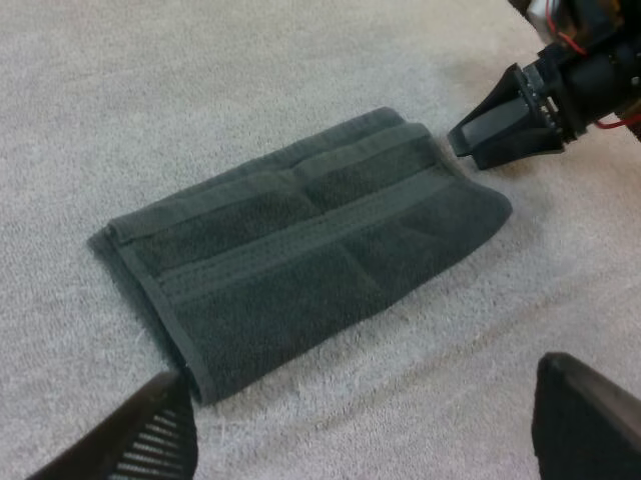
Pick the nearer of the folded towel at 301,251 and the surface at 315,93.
The folded towel at 301,251, it seems.
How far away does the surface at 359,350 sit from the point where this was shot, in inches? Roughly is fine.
Roughly 16 inches.
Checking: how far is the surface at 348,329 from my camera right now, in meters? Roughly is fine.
0.41 meters or so.
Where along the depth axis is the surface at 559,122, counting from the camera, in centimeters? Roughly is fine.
Somewhere near 47 centimeters.
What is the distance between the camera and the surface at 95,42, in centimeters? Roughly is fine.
Looks like 50 centimeters.
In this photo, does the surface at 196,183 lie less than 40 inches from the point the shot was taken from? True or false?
true
